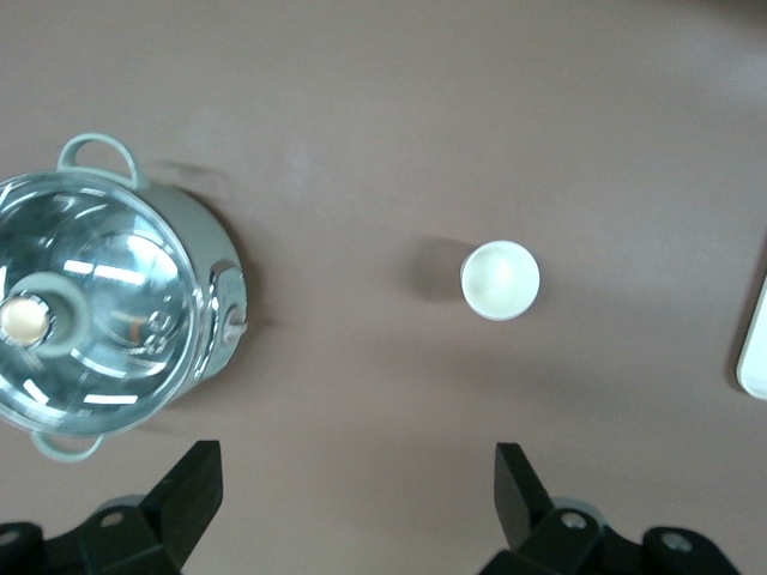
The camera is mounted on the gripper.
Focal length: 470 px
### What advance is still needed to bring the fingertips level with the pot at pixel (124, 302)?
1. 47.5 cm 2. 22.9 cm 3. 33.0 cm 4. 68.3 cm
3

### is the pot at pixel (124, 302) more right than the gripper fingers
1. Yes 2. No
2

